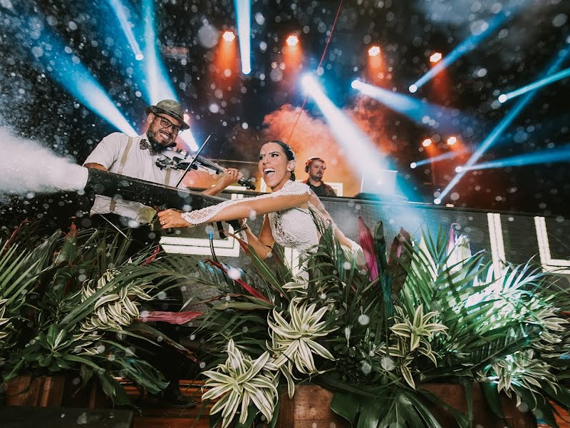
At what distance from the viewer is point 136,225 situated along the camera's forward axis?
6.44 feet

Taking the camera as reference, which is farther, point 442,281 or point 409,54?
point 409,54

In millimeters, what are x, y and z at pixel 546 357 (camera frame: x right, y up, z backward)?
(567, -312, -749)

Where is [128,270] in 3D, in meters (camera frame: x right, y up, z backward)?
(-0.37, -0.13, -0.82)

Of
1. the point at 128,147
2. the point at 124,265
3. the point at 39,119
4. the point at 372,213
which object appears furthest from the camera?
the point at 39,119

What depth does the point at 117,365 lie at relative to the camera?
2.74 feet

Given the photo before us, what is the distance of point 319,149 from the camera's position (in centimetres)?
798

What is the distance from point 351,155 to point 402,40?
2.51 metres

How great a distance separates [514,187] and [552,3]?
8.71ft

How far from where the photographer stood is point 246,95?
7.20m

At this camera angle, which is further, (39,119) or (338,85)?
(338,85)

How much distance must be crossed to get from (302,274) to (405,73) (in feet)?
23.0

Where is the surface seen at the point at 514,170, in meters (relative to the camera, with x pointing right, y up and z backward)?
(3.77, 0.72, -5.67)

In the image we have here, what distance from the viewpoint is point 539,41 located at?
185 inches

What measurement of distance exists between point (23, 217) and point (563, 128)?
592 centimetres

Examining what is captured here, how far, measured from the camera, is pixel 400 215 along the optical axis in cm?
290

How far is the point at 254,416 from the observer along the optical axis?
64 cm

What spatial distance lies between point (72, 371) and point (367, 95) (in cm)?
795

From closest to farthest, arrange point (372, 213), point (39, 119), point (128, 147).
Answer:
point (128, 147) → point (372, 213) → point (39, 119)

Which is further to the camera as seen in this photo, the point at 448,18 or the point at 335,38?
the point at 335,38

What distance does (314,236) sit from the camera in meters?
1.68

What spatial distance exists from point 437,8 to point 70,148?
563cm

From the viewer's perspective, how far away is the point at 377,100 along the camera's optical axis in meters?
7.85
